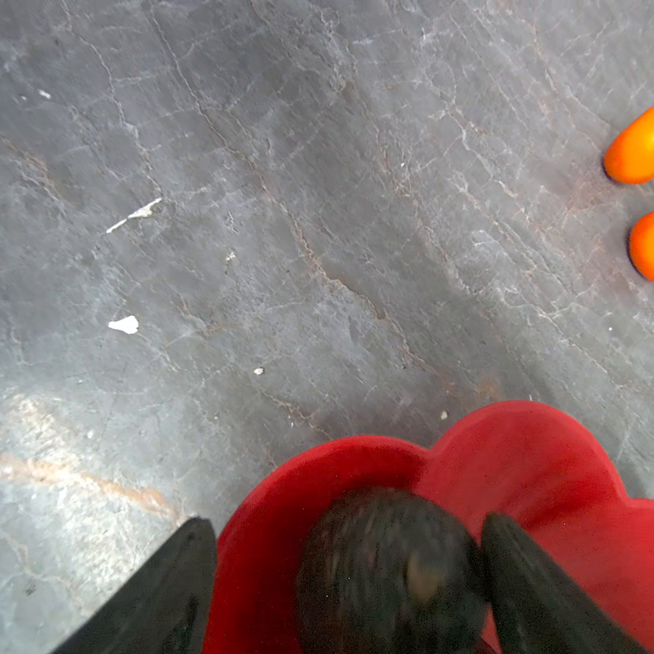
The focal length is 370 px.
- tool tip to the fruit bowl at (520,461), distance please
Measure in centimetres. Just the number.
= 9.1
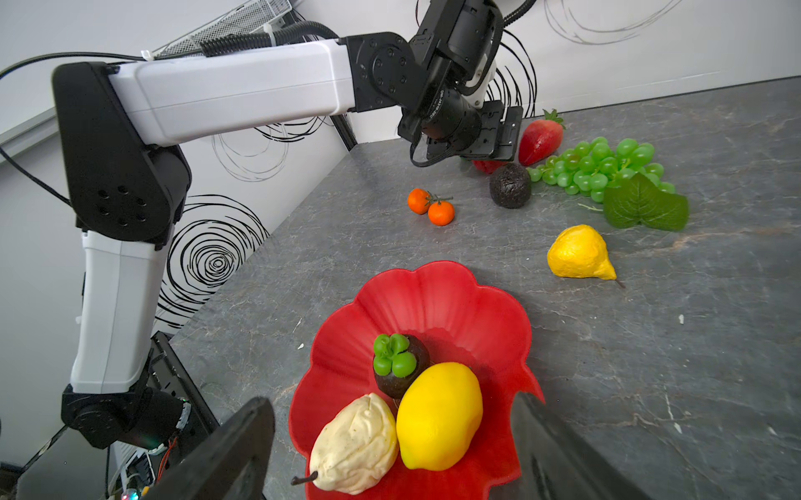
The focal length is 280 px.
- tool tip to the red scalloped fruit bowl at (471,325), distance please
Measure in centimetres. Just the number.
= 23.7
